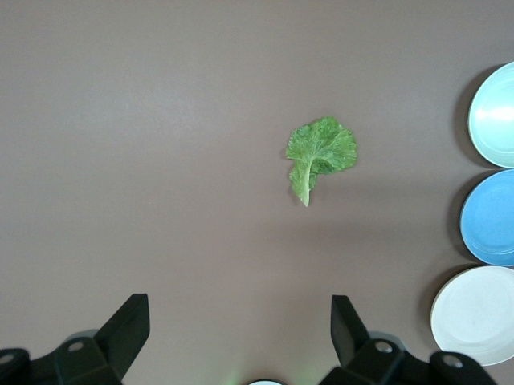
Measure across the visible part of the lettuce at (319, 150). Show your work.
Real span ~ 14.2 cm
Opposite edges: (289, 178), (344, 128)
Span in the image = sqrt((344 - 289)**2 + (178 - 128)**2) = 74 px
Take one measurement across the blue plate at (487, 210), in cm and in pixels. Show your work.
Real span ~ 17.4 cm
Opposite edges: (487, 178), (487, 262)
Span in the image = 262 - 178 = 84 px
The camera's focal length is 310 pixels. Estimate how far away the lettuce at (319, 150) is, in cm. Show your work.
Distance from the camera = focal length * real span / span in the image = 310 * 14.2 / 74 = 59.5 cm
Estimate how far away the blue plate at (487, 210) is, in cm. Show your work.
Distance from the camera = focal length * real span / span in the image = 310 * 17.4 / 84 = 64.2 cm
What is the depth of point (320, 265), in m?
0.650
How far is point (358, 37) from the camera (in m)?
0.573
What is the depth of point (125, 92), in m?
0.588
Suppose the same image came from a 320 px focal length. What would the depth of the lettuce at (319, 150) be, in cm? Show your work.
Distance from the camera = focal length * real span / span in the image = 320 * 14.2 / 74 = 61.4 cm
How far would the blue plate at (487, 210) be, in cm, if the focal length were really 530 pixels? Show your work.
Distance from the camera = focal length * real span / span in the image = 530 * 17.4 / 84 = 109.8 cm
